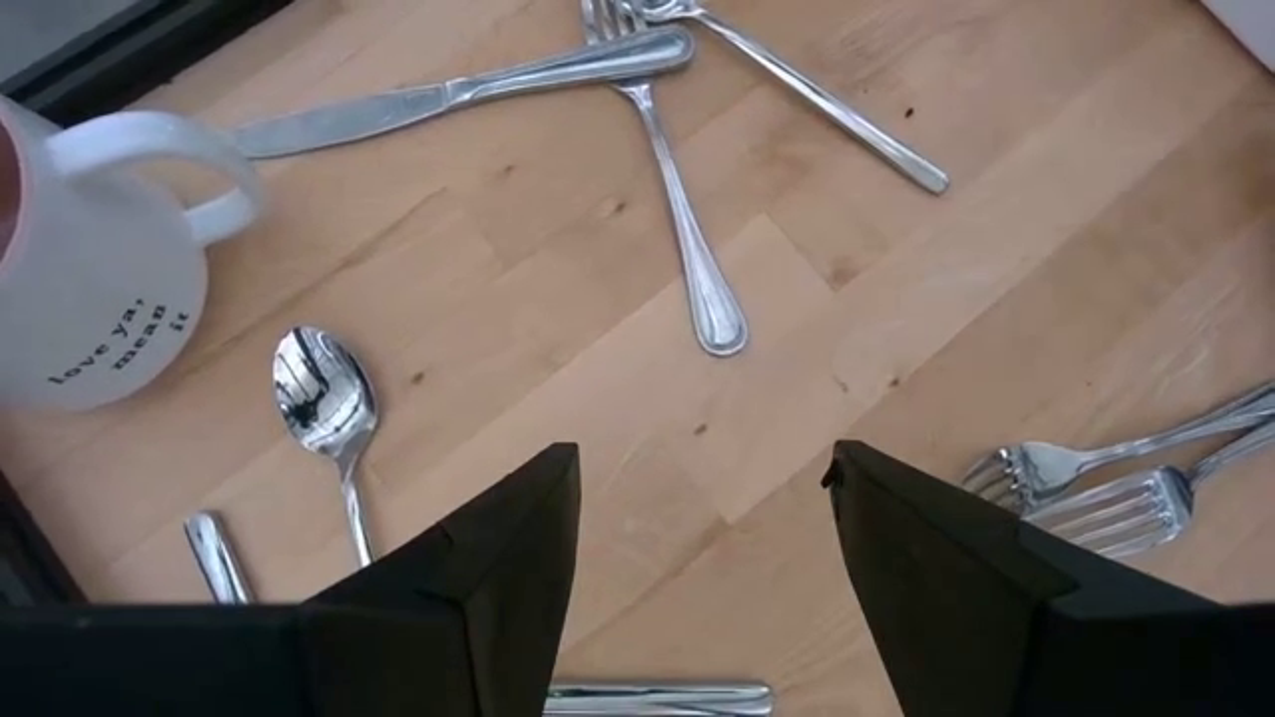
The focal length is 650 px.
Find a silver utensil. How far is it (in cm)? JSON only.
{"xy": [648, 52], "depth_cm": 28.7}
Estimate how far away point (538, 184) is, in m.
0.282
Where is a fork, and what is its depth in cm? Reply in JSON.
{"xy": [1126, 516], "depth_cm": 26.0}
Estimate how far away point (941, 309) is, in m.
0.282
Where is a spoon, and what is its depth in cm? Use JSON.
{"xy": [325, 399], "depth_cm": 25.0}
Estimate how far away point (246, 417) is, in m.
0.259
